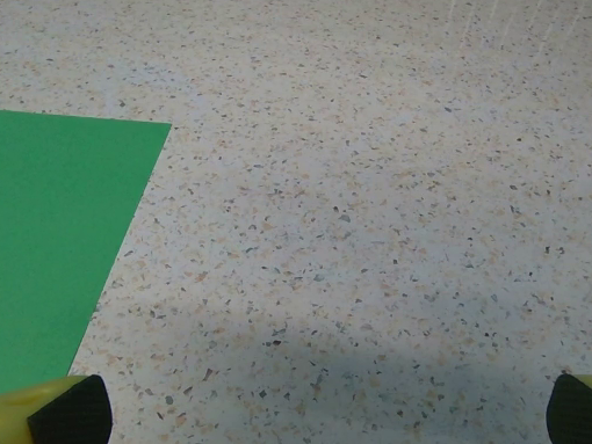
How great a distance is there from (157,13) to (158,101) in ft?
0.344

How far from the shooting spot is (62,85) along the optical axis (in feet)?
0.914

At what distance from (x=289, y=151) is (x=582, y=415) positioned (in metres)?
0.189

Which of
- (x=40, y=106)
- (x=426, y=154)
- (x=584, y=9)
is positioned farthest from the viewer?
(x=584, y=9)

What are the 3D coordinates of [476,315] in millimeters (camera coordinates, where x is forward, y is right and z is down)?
(183, 75, 39)

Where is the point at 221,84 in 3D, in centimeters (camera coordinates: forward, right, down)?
(28.1, -4.5, -8.4)

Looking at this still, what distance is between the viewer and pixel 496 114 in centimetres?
26.6

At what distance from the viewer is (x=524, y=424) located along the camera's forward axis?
15.6 cm

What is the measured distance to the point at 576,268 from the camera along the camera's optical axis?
19.7 cm

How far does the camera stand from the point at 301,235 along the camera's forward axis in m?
0.209

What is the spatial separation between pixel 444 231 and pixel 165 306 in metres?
0.128

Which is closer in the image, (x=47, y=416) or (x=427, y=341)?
(x=47, y=416)

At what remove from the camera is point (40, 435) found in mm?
75

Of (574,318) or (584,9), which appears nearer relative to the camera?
(574,318)

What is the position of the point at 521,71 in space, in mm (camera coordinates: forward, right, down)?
(294, 150, -100)

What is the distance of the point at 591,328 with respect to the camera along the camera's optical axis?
0.586ft

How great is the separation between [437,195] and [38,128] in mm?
216

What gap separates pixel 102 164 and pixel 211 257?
0.085m

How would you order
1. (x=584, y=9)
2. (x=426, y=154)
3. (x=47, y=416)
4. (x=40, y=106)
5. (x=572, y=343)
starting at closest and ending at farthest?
1. (x=47, y=416)
2. (x=572, y=343)
3. (x=426, y=154)
4. (x=40, y=106)
5. (x=584, y=9)

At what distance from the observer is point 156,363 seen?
17.1cm

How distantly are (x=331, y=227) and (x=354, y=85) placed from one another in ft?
0.373

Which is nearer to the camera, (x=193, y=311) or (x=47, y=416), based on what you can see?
(x=47, y=416)

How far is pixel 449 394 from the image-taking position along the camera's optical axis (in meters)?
0.163
